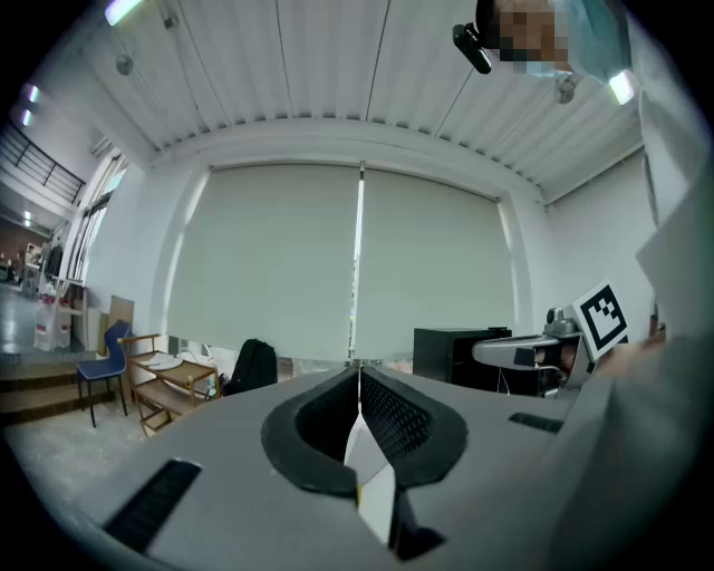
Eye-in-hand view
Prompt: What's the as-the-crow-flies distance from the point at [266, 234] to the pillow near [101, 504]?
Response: I'd need a view that shows the pillow, and this one doesn't.

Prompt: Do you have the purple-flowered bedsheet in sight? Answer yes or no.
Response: no

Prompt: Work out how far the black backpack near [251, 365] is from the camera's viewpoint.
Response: Close to 0.99 m.

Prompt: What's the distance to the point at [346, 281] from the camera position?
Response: About 1.27 m.

